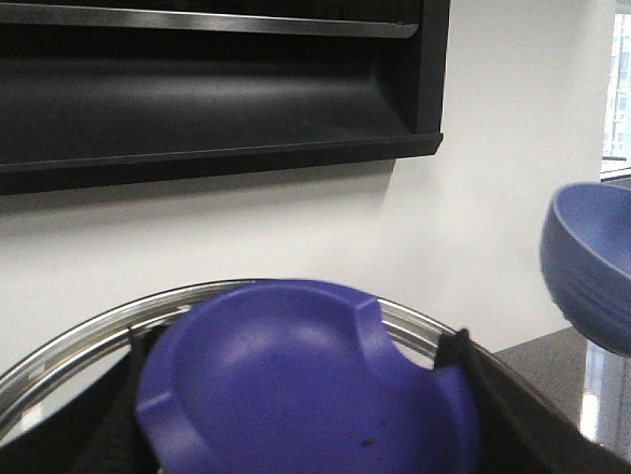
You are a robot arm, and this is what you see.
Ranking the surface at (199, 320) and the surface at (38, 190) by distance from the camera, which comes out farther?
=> Probably the surface at (38, 190).
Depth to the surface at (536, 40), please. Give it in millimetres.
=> It's roughly 672 mm from the lens.
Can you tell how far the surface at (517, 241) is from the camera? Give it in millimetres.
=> Approximately 742 mm.
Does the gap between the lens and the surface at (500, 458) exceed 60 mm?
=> Yes.
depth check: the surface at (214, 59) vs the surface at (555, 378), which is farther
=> It's the surface at (555, 378).
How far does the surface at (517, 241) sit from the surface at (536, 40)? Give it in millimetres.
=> About 265 mm apart.
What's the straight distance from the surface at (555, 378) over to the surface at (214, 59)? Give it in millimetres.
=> Around 570 mm.
